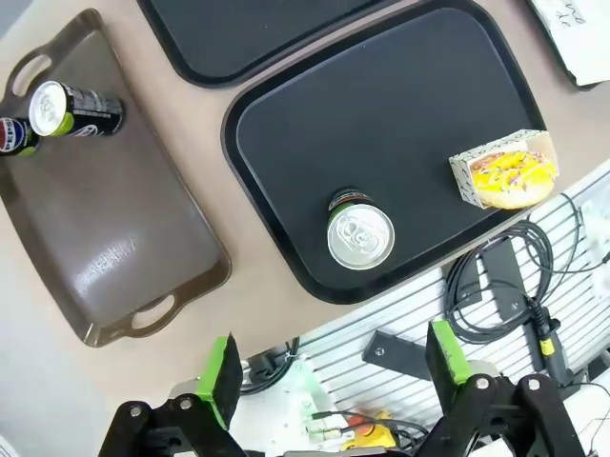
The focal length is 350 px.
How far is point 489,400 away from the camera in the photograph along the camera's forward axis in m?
0.081

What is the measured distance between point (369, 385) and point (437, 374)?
21.73 inches

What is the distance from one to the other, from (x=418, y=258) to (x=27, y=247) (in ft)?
1.753

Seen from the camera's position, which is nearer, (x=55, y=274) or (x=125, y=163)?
(x=125, y=163)

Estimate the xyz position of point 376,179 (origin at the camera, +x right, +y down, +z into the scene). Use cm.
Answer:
(7.7, -5.8, 36.3)

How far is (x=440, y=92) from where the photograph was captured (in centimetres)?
33.4

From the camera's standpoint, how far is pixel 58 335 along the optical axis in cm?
45.3

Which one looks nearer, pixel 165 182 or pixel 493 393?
pixel 493 393

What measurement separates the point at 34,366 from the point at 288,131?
0.640m

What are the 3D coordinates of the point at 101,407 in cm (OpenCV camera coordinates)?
(-36.9, 31.6, 49.5)

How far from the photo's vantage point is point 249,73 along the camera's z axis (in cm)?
33.9

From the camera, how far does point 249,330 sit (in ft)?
1.382

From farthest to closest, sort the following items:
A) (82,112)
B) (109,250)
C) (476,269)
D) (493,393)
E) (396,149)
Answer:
(476,269) > (109,250) > (396,149) > (82,112) > (493,393)

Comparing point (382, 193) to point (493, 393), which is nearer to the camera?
point (493, 393)

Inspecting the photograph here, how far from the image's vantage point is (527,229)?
515 millimetres

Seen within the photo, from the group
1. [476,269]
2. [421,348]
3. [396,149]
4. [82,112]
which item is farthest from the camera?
[421,348]

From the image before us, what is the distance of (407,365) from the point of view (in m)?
0.581

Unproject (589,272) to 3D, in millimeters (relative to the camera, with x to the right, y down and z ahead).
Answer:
(584, 81, 533)

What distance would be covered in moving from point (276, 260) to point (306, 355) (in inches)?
10.90

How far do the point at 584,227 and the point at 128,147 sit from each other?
2.517ft

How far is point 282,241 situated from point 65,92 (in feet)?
0.891

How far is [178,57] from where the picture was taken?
1.097ft

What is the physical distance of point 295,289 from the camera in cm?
40.2
